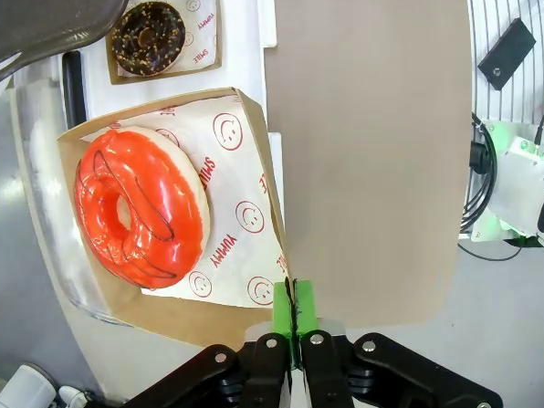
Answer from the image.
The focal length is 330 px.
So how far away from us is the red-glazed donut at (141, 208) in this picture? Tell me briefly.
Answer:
It's about 15 cm away.
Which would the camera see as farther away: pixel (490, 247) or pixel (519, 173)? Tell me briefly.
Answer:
Pixel (490, 247) is further away.
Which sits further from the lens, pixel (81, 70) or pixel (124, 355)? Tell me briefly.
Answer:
Probably pixel (124, 355).
